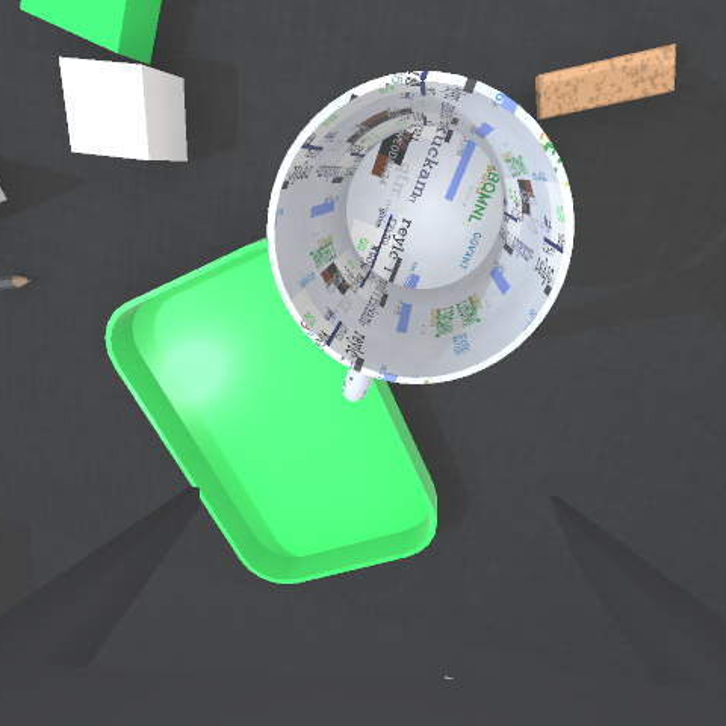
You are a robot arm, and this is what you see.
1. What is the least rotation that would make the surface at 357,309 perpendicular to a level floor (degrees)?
2
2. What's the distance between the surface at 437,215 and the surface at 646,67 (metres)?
0.103
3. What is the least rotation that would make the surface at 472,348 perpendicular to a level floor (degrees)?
1
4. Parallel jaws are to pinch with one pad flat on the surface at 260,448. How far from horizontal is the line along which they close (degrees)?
90
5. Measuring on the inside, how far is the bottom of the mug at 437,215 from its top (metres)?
0.107
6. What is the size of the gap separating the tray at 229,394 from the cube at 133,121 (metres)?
0.051
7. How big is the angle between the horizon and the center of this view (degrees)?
66
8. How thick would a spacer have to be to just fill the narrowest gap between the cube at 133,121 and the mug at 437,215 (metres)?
0.082
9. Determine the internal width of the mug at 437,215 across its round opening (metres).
0.086
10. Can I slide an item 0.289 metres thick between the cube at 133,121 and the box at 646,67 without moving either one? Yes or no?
No.
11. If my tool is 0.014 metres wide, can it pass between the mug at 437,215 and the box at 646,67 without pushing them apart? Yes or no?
Yes.
